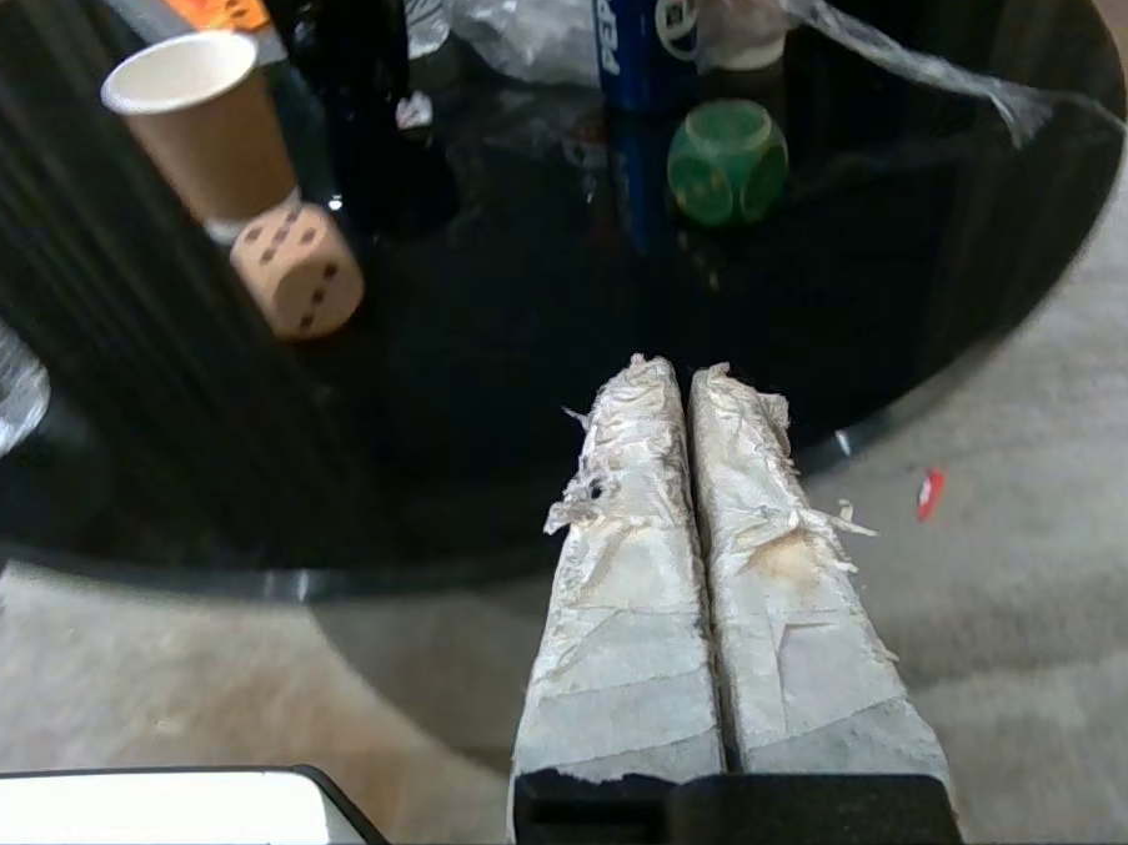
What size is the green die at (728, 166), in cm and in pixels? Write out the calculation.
Physical span ≈ 6.6 cm
Edge pixels: (728, 100), (728, 224)
Apparent span = 224 - 100 = 124 px
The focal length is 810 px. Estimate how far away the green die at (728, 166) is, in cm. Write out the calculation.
Depth = focal length * physical span / apparent span = 810 * 6.6 / 124 = 43.1 cm
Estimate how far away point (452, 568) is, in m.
0.328
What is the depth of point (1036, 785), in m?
0.651
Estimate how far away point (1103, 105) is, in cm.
49.0
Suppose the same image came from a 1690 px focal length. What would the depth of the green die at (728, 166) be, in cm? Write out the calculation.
Depth = focal length * physical span / apparent span = 1690 * 6.6 / 124 = 90.0 cm
